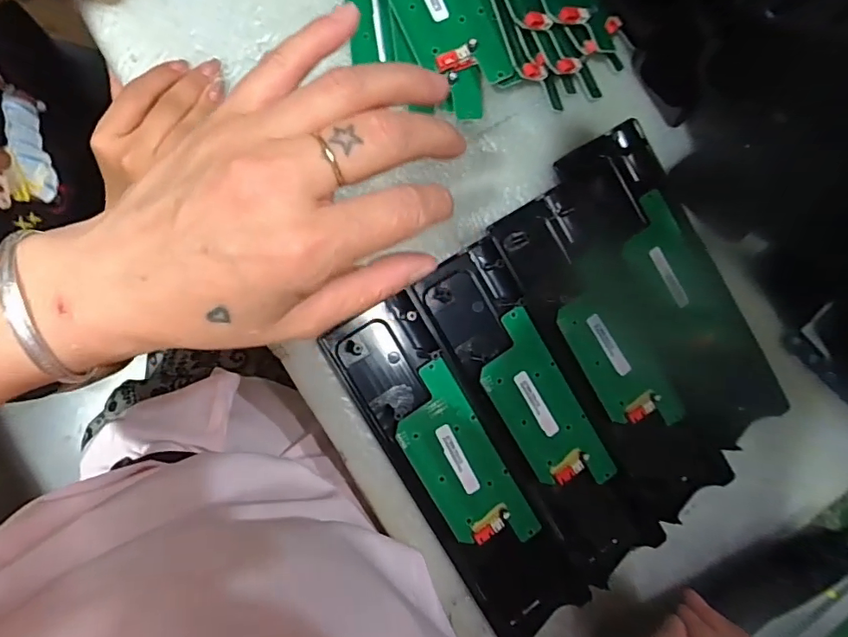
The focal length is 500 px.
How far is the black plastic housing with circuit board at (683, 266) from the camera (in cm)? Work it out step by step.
Opposite edges: (589, 141), (746, 429)
True span ≈ 23.6 cm
Span in pixels = √((746 - 589)² + (429 - 141)²) = 328 px
Depth = focal length × true span / span in pixels = 500 × 23.6 / 328 = 36.0 cm
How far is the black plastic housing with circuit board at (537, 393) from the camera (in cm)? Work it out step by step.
Opposite edges: (446, 262), (622, 557)
True span ≈ 24.0 cm
Span in pixels = √((622 - 446)² + (557 - 262)²) = 344 px
Depth = focal length × true span / span in pixels = 500 × 24.0 / 344 = 34.9 cm
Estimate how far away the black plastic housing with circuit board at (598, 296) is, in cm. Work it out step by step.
Opposite edges: (539, 199), (704, 487)
True span ≈ 23.8 cm
Span in pixels = √((704 - 539)² + (487 - 199)²) = 332 px
Depth = focal length × true span / span in pixels = 500 × 23.8 / 332 = 35.8 cm
